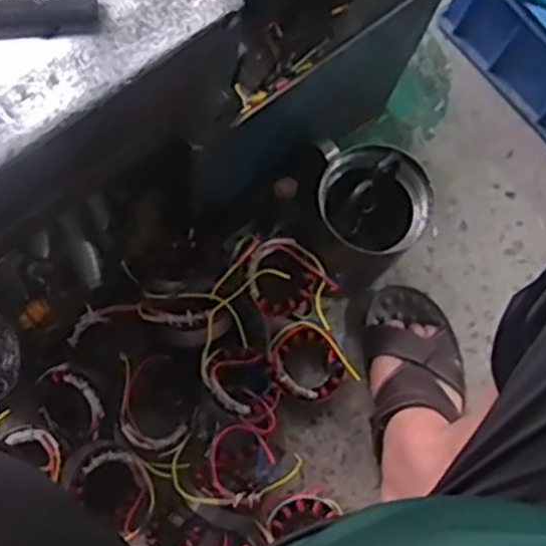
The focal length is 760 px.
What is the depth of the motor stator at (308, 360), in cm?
88.5
